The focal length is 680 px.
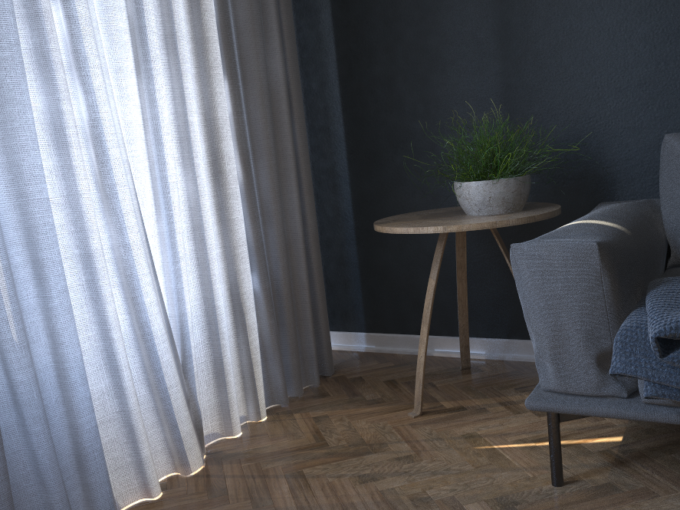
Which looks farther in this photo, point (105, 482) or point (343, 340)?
point (343, 340)

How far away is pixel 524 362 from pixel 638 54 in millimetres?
1143

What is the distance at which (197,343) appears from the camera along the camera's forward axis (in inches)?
81.5

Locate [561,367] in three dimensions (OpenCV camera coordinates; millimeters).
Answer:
(516, 263, 1583)

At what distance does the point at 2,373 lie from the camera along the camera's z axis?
1.50 meters

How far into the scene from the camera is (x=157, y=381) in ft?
5.95

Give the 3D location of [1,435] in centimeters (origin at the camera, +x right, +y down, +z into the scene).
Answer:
(-75, 40, 151)

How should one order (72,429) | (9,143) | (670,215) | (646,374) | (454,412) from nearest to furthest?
(646,374)
(9,143)
(72,429)
(670,215)
(454,412)

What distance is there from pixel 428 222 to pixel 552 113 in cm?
69

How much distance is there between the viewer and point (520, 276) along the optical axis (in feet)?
5.32

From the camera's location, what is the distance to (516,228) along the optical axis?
251 centimetres

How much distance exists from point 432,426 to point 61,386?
1.06m

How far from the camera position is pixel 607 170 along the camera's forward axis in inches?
90.9

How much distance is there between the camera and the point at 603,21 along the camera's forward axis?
2.23 meters

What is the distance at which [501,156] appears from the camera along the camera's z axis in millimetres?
2063

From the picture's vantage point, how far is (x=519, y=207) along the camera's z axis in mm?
2072

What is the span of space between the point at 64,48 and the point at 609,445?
5.65 ft

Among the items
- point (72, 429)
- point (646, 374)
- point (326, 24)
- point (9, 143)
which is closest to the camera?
point (646, 374)

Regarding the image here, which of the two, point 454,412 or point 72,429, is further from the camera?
point 454,412

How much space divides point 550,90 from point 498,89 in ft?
0.61

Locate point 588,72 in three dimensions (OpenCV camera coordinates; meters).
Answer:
(0.84, -0.61, 2.29)

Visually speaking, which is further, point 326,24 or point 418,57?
point 326,24

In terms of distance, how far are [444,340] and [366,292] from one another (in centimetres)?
39
